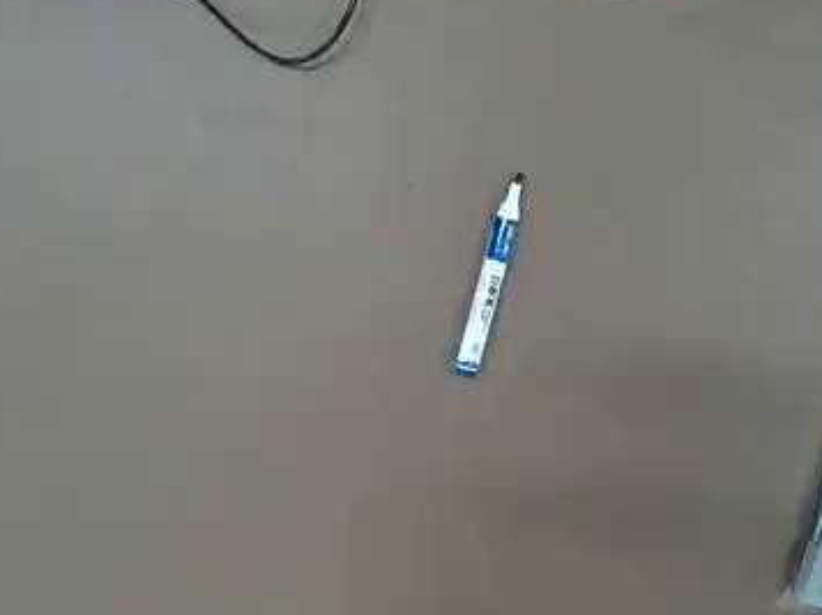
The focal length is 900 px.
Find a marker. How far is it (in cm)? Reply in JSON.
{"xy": [510, 215], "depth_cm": 58.5}
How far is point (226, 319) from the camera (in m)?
0.599
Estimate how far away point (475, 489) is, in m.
0.631
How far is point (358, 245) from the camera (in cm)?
59.3
